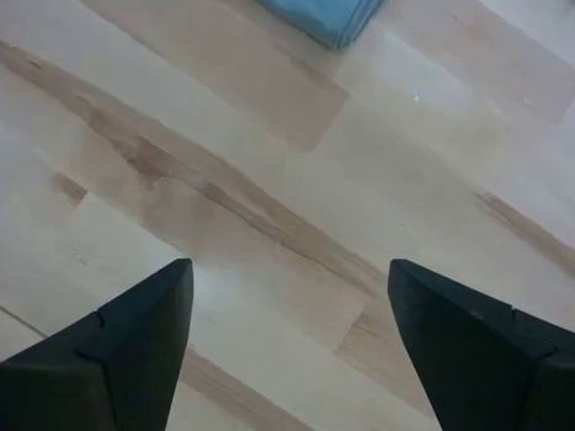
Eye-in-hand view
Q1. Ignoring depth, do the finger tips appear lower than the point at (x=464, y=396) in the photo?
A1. No

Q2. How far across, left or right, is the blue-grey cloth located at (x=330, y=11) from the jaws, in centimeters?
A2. Right: 2.5 centimeters

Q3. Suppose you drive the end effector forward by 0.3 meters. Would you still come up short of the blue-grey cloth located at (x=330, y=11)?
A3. No

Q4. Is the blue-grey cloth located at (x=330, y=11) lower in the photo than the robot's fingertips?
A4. No

